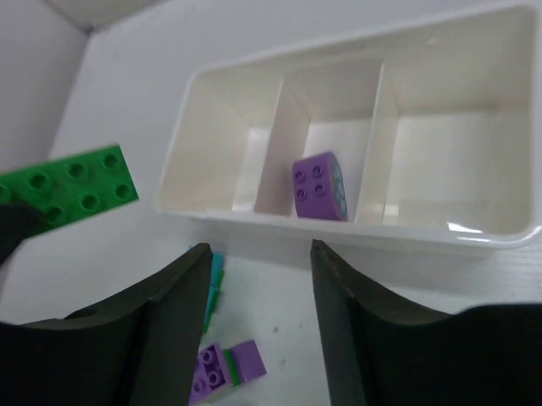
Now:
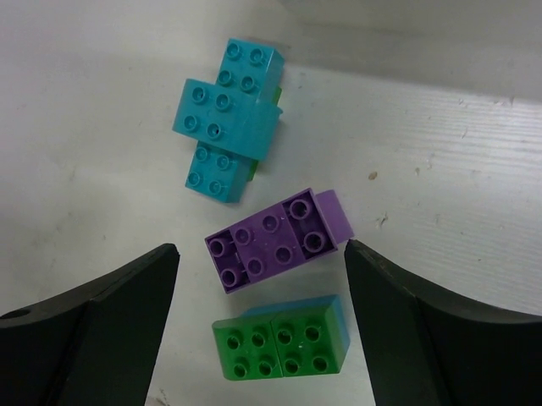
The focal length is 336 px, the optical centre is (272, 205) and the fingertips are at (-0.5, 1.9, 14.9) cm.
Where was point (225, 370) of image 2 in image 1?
out of view
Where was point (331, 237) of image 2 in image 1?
[223, 375]
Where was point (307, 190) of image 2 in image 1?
[212, 345]
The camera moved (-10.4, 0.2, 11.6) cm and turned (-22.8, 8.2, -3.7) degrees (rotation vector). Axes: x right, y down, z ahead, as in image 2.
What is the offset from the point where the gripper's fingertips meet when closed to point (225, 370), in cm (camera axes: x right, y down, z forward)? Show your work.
Match in image 1: out of view, so can't triangulate
Depth ≈ 19.6 cm
Right of the camera ≈ -2.8 cm
Down from the camera ≈ 9.8 cm
Offset = (right, down, depth) - fingertips = (-2.8, 9.8, 19.6) - (-0.5, 1.9, 14.9) = (-2.3, 7.9, 4.7) cm
Between the fingers? no
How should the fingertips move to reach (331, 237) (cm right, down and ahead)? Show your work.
Match in image 1: (223, 375)
Lens distortion: small
Without the rotation = (223, 375) rotated by (22.8, -8.2, 3.7) degrees = (174, 227)
Shift in x = 174 - 331 = -157 px
Pixels from centre = 174 - 272 = -98 px
Depth = (focal length * move right - pixels from centre * move ahead) / shift = (336 * (-10.4) - (-98) * 11.6) / (-157) = (-3494.4 - (-1136.8)) / (-157) = -2357.6 / (-157) = 15.0 cm
Right of the camera = (x - centre x) * depth / focal length = (331 - 272) * 15.0 / 336 = 2.6 cm
Down from the camera = (y - centre y) * depth / focal length = (237 - 205) * 15.0 / 336 = 1.4 cm
Offset = (right, down, depth) - fingertips = (2.6, 1.4, 15.0) - (-0.5, 1.9, 14.9) = (3.1, -0.5, 0.1) cm
Between the fingers? maybe
